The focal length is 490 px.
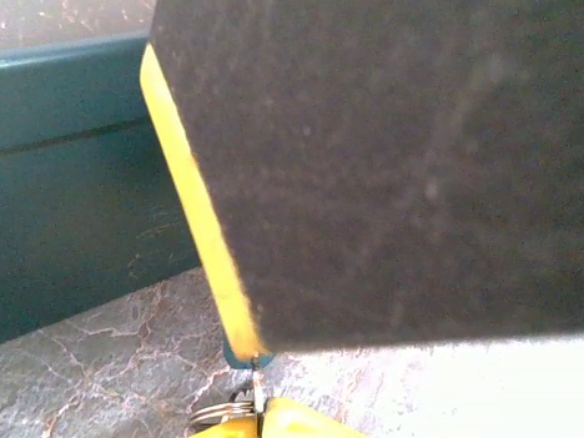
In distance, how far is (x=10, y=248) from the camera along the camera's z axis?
101mm

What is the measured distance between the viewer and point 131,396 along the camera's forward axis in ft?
0.369

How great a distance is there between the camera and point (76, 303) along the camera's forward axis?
0.397ft

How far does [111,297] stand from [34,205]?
0.125 ft

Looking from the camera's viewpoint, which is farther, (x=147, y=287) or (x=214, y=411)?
(x=147, y=287)

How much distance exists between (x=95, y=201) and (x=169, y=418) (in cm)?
5.3

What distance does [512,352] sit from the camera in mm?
149

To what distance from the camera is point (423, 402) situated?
13.0cm

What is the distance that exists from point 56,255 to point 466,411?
0.366 ft

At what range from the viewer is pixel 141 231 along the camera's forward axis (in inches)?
4.73

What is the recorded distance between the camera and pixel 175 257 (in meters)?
0.133

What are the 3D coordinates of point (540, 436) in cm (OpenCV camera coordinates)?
(6.6, 5.8, 13.1)

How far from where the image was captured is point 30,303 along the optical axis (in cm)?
11.2

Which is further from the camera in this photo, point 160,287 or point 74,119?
point 160,287

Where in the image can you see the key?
(257, 387)

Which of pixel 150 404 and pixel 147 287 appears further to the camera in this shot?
pixel 147 287

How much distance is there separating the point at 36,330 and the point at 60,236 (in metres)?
0.029

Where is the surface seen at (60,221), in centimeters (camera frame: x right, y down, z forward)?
(-5.1, 0.1, 10.5)
